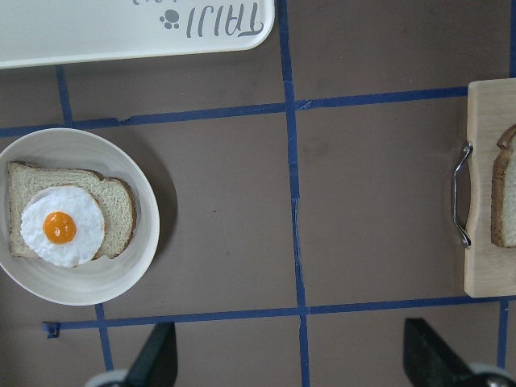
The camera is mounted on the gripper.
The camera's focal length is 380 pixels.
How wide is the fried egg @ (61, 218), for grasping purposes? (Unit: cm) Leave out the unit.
8.9

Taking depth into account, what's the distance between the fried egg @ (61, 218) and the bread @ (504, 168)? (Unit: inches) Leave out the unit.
18.4

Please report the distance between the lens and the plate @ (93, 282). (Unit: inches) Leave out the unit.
17.2

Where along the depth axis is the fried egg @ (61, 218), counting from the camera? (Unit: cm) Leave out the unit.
40.2

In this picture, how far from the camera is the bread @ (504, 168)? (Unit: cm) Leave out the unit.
38.3

